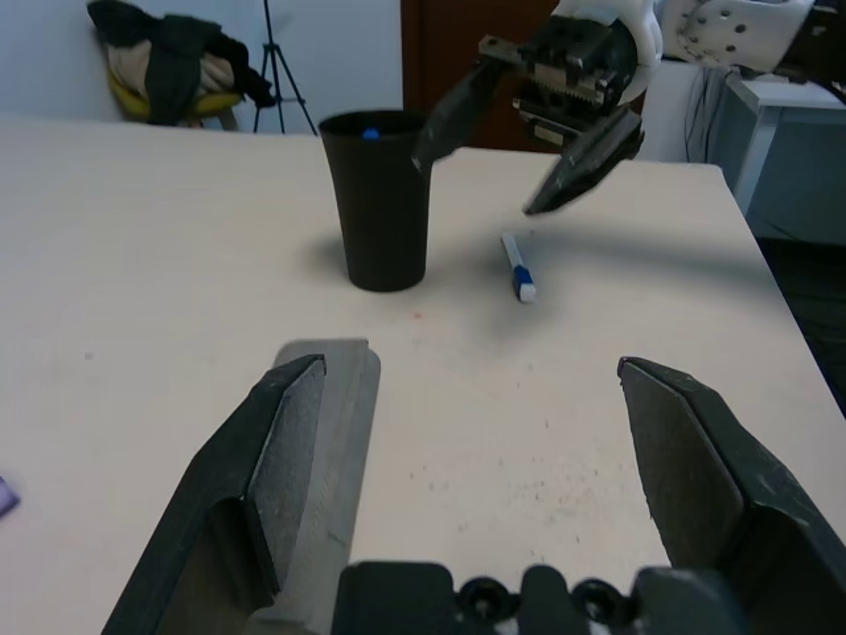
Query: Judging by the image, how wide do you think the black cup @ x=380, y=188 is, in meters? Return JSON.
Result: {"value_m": 0.06}
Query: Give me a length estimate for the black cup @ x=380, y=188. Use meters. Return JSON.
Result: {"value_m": 0.13}
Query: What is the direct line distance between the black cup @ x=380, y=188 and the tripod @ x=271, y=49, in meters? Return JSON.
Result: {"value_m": 2.17}
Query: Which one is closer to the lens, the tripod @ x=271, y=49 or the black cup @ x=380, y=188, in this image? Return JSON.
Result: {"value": "black cup"}
